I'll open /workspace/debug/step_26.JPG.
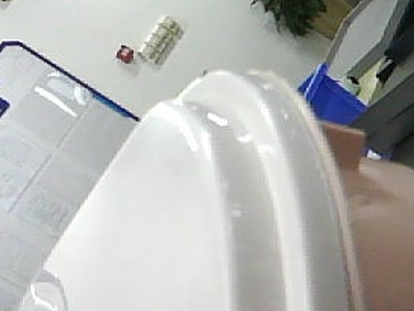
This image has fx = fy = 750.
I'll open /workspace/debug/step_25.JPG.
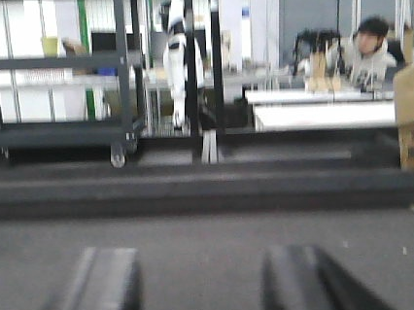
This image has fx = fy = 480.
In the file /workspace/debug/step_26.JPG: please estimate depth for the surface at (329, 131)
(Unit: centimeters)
15.1 cm
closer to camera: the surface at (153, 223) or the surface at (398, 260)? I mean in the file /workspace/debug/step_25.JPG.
the surface at (398, 260)
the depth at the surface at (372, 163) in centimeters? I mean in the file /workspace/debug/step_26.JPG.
17.3 cm
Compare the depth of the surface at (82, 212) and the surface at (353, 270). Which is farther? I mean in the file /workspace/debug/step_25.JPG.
the surface at (82, 212)
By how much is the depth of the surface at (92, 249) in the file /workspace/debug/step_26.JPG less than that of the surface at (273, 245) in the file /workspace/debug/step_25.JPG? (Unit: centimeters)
71.2 cm
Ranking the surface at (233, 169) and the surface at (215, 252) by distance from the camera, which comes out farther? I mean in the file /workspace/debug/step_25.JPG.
the surface at (233, 169)
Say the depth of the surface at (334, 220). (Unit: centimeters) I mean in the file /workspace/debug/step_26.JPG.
11.8 cm
